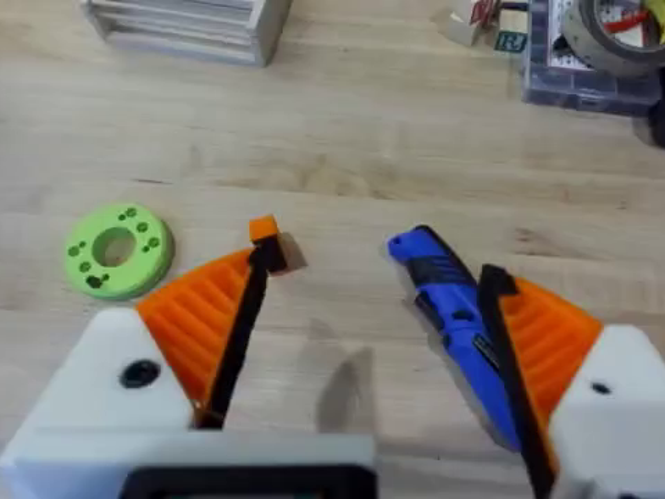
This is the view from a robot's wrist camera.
deeper of the point at 427,257 and the point at 270,75 = point at 270,75
depth diff the point at 536,32 - the point at 432,372 (cm) = 8.2
range to the point at 529,57 (cm) = 49.5
the point at 529,57 to the point at 432,372 dist (cm) = 32.5
depth reading for the point at 626,293 (cm) = 43.7
depth to the point at 664,24 (cm) = 47.8
